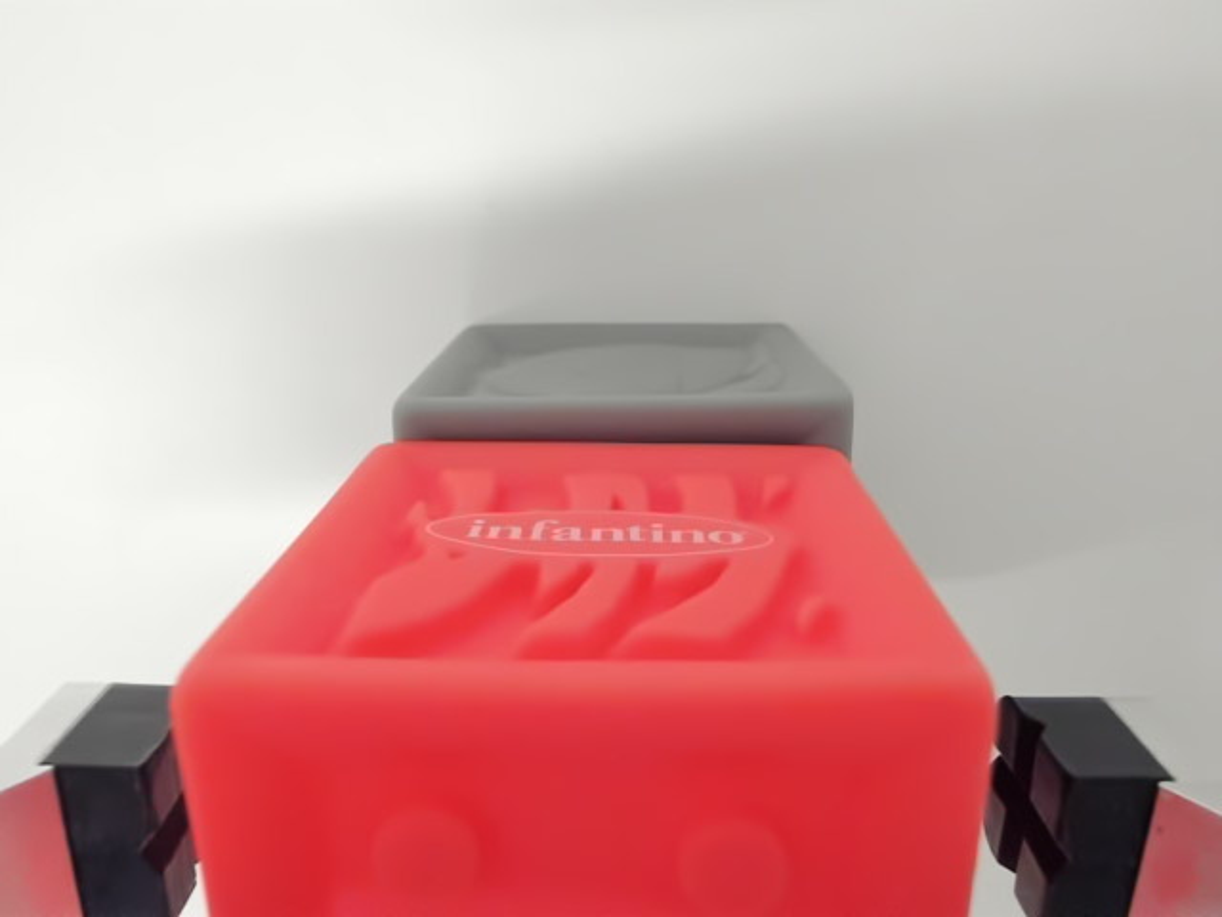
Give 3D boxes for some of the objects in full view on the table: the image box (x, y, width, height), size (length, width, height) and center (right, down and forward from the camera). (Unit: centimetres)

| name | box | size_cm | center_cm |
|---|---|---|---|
| gray rubber block | [393, 323, 459, 132] | [5.6, 0.7, 5.2] | [0.4, -1.3, 13.7] |

